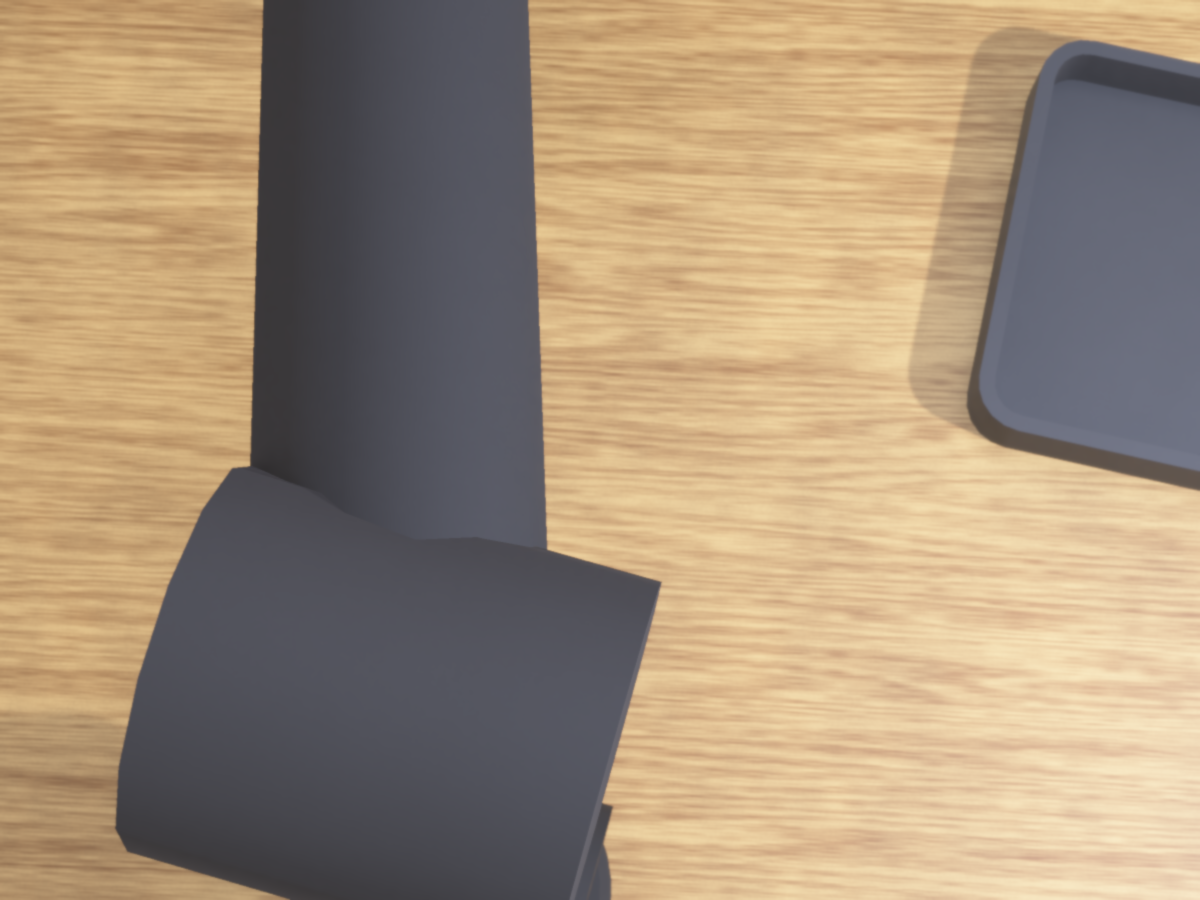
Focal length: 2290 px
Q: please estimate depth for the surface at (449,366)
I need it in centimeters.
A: 42.3 centimetres
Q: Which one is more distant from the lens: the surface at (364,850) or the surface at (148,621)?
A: the surface at (148,621)
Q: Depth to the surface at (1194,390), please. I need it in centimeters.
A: 85.0 centimetres
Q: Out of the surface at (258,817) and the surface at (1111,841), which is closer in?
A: the surface at (258,817)
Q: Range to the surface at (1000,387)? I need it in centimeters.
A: 85.0 centimetres
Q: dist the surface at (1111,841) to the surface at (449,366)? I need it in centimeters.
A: 47.4 centimetres
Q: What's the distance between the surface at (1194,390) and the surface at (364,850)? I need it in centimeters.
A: 53.8 centimetres
